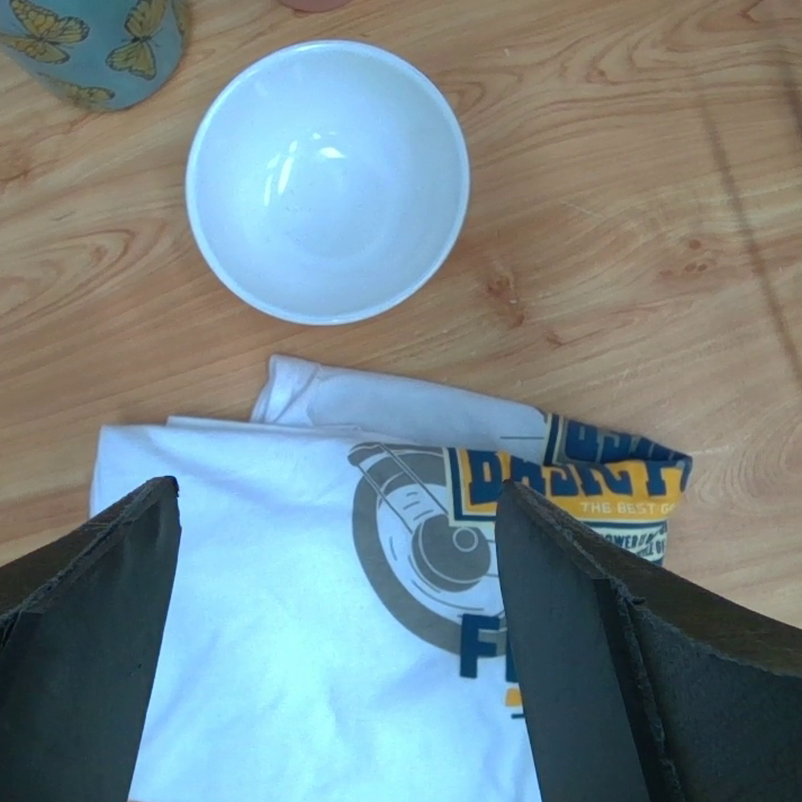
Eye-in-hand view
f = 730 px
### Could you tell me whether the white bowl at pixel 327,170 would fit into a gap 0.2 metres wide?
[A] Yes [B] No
[A]

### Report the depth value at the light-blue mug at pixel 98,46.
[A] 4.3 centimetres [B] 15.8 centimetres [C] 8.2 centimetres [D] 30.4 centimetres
[D]

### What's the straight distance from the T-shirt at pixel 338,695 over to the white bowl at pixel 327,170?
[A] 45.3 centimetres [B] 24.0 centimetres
[B]

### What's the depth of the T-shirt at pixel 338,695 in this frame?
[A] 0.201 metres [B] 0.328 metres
[B]

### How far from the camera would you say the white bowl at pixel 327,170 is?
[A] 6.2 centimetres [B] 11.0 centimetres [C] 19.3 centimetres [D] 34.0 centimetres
[D]

